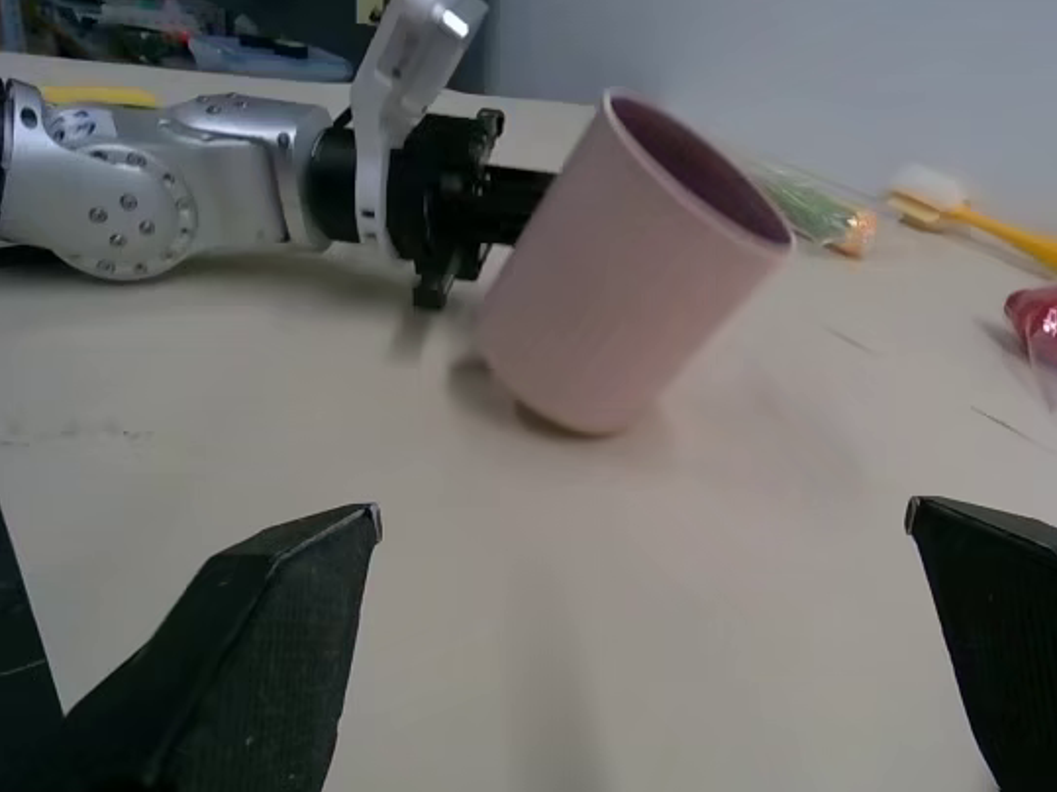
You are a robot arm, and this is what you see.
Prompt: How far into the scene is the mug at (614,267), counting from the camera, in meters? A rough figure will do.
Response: Estimated at 0.25 meters.

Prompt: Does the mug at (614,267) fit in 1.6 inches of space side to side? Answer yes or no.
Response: no

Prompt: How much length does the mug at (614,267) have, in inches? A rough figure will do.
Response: Maybe 4 inches.

